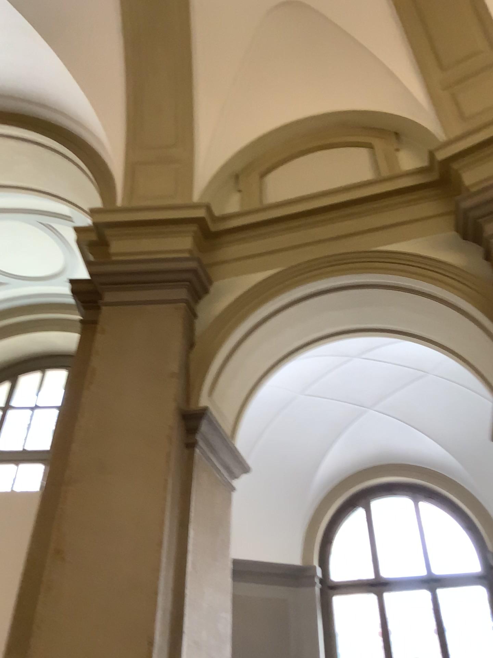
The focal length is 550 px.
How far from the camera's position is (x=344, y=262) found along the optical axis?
3.51 m

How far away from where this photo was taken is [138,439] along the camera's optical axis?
9.54 ft

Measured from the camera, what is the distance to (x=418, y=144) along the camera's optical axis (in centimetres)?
388

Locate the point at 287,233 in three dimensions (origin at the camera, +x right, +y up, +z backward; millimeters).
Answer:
(278, 647, -3787)

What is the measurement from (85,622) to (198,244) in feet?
8.04

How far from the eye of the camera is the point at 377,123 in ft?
13.5

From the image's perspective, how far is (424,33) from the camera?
3.93 meters

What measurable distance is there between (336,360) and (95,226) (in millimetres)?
2245

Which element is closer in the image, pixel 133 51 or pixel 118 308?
pixel 118 308

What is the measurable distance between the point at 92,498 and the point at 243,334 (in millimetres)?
1405

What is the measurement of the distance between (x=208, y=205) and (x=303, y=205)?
2.48ft

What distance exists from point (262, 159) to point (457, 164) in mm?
1554

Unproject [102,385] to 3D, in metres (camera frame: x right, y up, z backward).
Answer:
(-0.83, -0.33, -3.13)

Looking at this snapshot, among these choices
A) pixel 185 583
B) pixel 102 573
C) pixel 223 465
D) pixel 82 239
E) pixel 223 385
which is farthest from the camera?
pixel 82 239

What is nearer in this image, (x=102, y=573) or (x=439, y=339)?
(x=102, y=573)

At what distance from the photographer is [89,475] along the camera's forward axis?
110 inches

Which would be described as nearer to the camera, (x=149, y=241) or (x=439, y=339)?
(x=439, y=339)

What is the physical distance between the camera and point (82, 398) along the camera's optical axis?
310 cm

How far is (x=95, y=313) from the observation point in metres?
3.54

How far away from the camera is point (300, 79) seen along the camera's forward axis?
435 cm

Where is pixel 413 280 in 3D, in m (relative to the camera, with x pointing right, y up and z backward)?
(1.01, 0.29, -3.32)

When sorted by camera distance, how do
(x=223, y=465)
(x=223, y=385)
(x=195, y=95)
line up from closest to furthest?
(x=223, y=465) < (x=223, y=385) < (x=195, y=95)

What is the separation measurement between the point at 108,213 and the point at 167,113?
103 centimetres
